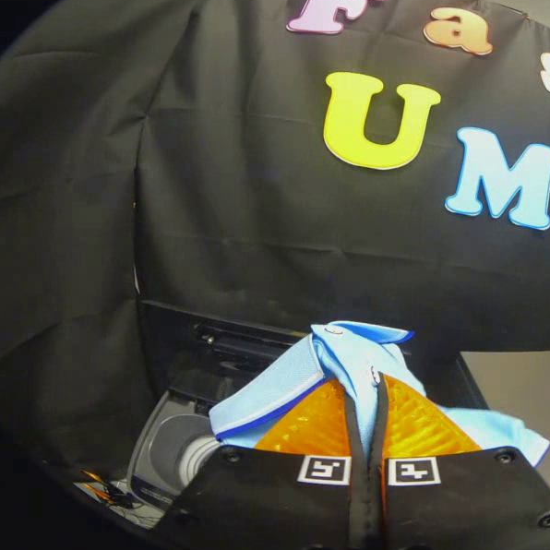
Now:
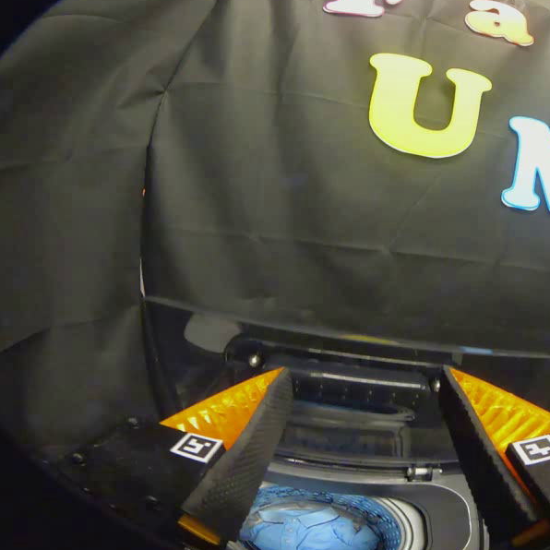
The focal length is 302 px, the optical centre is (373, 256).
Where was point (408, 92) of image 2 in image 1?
[359, 109]
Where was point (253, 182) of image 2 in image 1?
[224, 194]
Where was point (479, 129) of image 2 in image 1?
[426, 141]
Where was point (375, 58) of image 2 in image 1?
[330, 77]
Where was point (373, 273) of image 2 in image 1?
[327, 271]
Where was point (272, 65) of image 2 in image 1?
[238, 90]
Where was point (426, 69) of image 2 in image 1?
[378, 86]
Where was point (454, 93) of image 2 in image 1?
[403, 108]
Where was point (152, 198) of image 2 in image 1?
[141, 210]
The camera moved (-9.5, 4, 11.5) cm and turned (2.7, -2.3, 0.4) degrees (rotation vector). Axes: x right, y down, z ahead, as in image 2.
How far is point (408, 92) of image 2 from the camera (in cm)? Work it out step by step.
In image 1: (359, 109)
Lens distortion: too large to triangulate
Depth: about 64.2 cm
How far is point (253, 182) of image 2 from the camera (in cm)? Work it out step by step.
In image 1: (224, 194)
Lens distortion: too large to triangulate
Depth: about 60.7 cm
